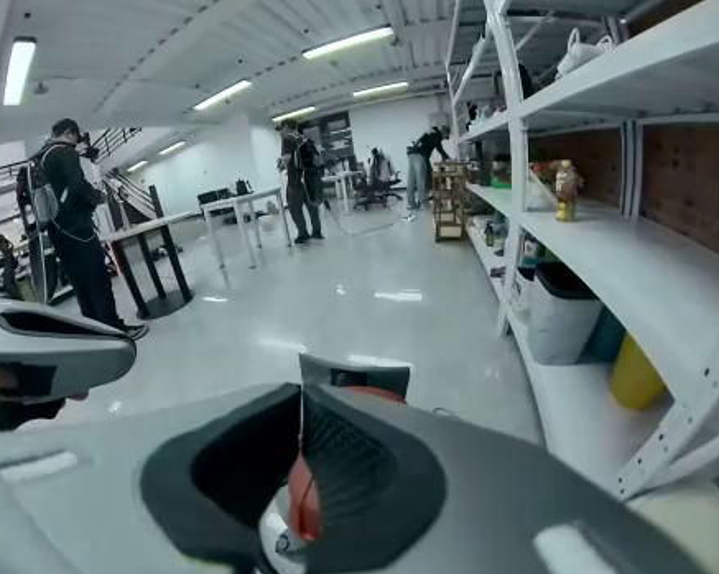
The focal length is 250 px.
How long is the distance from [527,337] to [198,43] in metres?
4.16

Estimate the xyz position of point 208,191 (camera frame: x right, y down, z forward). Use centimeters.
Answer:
(-343.2, -220.4, 473.4)

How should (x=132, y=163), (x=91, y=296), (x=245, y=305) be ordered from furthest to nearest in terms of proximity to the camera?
1. (x=132, y=163)
2. (x=245, y=305)
3. (x=91, y=296)

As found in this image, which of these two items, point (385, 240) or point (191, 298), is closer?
point (191, 298)

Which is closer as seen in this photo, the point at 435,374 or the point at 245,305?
the point at 435,374

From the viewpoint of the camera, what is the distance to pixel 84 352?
83 millimetres

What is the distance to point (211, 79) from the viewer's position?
2.82 metres

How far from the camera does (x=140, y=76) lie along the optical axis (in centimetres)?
179.4

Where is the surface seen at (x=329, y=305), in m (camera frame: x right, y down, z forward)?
(-0.197, 0.124, 1.672)

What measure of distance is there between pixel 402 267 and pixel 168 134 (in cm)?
603.2

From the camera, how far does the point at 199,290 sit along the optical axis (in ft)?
6.72

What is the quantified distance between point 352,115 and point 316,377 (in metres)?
6.02

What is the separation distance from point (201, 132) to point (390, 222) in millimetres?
4705

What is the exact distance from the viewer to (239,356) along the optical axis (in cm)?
122.3

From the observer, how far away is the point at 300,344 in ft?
4.30

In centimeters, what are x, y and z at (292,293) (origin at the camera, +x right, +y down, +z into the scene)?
(-51.6, 5.6, 186.6)

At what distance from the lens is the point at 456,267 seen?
2.00m

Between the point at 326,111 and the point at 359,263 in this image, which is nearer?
the point at 359,263

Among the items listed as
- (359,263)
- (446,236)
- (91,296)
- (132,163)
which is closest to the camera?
(91,296)

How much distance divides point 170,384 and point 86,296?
0.88 metres

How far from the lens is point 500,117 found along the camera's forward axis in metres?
0.97

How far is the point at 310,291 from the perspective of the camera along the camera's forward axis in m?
1.88

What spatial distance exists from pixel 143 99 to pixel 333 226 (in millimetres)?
3958
